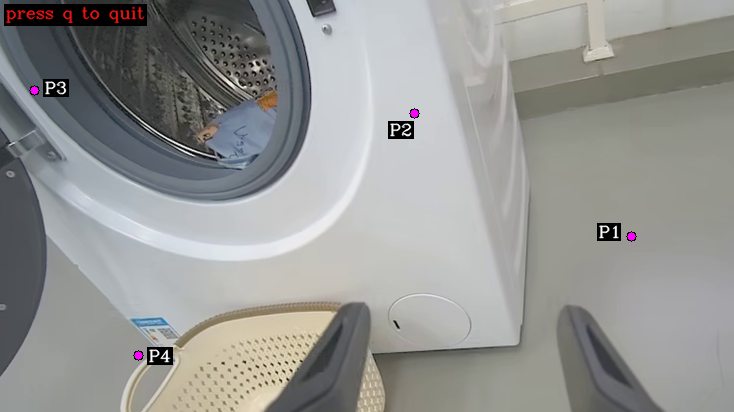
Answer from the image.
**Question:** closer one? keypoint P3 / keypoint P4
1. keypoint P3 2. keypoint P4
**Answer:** 1. keypoint P3

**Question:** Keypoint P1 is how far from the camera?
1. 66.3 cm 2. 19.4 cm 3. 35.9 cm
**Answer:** 1. 66.3 cm

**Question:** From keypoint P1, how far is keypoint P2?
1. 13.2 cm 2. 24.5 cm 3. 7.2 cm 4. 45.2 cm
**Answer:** 4. 45.2 cm

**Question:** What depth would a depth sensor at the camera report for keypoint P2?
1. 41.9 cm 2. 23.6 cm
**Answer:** 1. 41.9 cm

